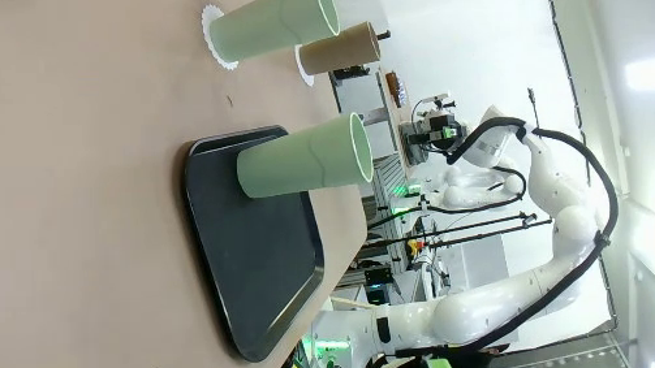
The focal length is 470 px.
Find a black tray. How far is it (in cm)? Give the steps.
Pixel: (255, 242)
Opposite edges: (225, 136), (288, 328)
Size in the image = sqrt((288 - 225)^2 + (328 - 136)^2) = 202 px
Real size ≈ 26.4 cm
Depth = focal length * real size / size in the image = 470 * 26.4 / 202 = 61.4 cm
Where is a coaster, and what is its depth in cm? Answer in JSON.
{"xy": [206, 33], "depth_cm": 58.3}
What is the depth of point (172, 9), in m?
0.515
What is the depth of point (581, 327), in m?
3.339
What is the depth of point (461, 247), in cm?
271.9
